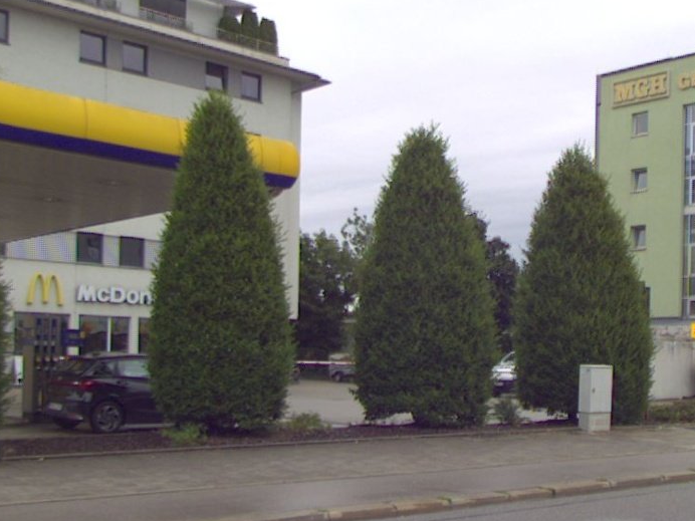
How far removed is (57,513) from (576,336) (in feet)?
47.9

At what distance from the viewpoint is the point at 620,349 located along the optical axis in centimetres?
2179

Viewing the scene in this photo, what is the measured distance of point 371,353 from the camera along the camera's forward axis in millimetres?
19654

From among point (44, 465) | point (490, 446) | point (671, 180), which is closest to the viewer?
point (44, 465)

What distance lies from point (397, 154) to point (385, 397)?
4710 mm

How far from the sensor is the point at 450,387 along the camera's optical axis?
18810mm

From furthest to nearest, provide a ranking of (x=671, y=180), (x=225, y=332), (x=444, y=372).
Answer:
1. (x=671, y=180)
2. (x=444, y=372)
3. (x=225, y=332)

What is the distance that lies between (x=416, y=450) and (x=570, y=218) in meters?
8.85

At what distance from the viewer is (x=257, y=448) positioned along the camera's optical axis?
15.1m

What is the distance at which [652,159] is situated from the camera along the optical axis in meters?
59.3

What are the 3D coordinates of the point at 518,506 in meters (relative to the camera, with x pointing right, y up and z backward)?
(1.96, -2.71, -11.12)

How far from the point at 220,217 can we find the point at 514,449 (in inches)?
239

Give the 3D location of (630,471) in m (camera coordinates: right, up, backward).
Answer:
(4.14, -2.96, -14.20)

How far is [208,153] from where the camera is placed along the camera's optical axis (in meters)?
16.5

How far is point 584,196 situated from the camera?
75.0 ft

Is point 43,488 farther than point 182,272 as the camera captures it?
No

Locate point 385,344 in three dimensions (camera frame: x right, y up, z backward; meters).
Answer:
(0.74, -1.56, -19.02)

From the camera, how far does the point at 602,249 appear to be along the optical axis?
73.3 feet

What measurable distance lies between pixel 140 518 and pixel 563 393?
14.2 metres

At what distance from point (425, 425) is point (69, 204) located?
33.3ft

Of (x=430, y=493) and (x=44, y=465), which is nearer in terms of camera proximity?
(x=430, y=493)

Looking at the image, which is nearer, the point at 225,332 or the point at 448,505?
the point at 448,505

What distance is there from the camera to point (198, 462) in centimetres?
1329
